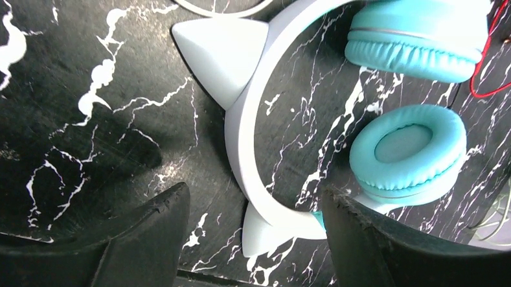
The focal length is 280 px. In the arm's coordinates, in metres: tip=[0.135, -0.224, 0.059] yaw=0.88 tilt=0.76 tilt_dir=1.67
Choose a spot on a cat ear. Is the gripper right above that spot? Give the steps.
Cat ear: pixel (220, 43)
Spot straight below the gripper: (232, 175)
Error right in the picture ≈ -0.003 m
Error up in the picture ≈ 0.073 m
Picture right, in the arm's axes = (cos(yaw), sin(yaw)) = (cos(0.88), sin(0.88)) = (0.637, 0.771)
Picture up, in the arm's axes = (-sin(yaw), cos(yaw)) = (-0.771, 0.637)
Move = error right · picture right + error up · picture up = -0.003 · (0.637, 0.771) + 0.073 · (-0.771, 0.637) = (-0.058, 0.044) m
Goal = tip + move = (0.135, -0.224) + (-0.058, 0.044) = (0.077, -0.180) m
Length of the move = √((-0.058)² + 0.044²) = 0.073 m
Lined up (within 0.02 m)? 0.073 ≥ 0.02, so no
